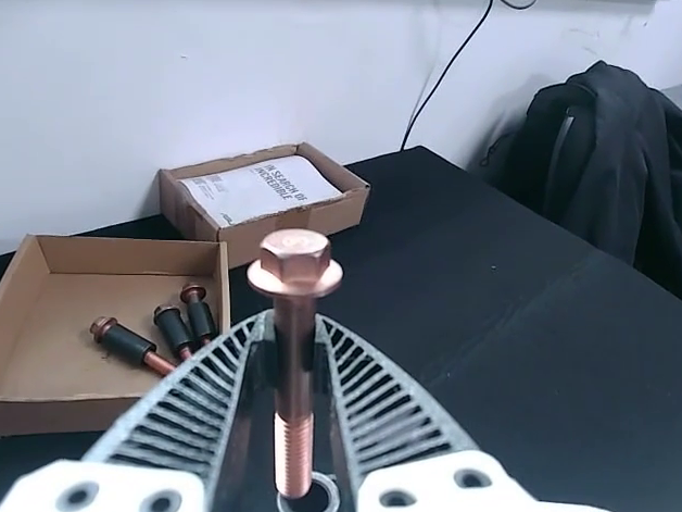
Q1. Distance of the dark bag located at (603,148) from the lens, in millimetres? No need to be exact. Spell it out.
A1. seven hundred ninety-six millimetres

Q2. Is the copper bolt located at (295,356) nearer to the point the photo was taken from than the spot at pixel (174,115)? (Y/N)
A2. Y

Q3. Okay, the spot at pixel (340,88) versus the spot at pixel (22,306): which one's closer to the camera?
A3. the spot at pixel (22,306)

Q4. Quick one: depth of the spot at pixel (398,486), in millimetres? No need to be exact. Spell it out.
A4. seventy-four millimetres

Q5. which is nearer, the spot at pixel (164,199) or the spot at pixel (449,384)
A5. the spot at pixel (449,384)

